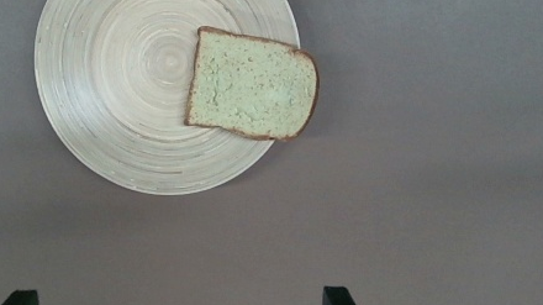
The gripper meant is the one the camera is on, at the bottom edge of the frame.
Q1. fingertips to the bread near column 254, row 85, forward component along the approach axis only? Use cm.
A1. approximately 37.0 cm

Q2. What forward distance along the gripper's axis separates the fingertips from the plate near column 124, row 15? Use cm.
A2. approximately 40.5 cm

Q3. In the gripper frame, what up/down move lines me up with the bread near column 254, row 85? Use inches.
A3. up 2.5 in

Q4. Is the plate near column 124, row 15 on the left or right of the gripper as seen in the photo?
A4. left

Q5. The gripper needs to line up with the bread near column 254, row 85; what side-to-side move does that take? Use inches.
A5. right 2.2 in

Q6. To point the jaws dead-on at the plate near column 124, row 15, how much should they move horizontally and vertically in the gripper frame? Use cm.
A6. left 9.4 cm, then up 14.4 cm

